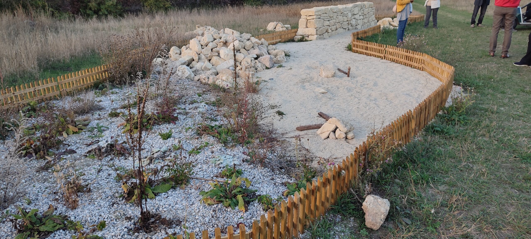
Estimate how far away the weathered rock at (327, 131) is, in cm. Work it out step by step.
Edges: (335, 124), (322, 138)
Real size ≈ 31.9 cm
Size in pixels = √((335 - 322)² + (138 - 124)²) = 19 px
Focal length ≈ 340 px
Depth = focal length · real size / size in pixels = 340 · 31.9 / 19 = 570.8 cm
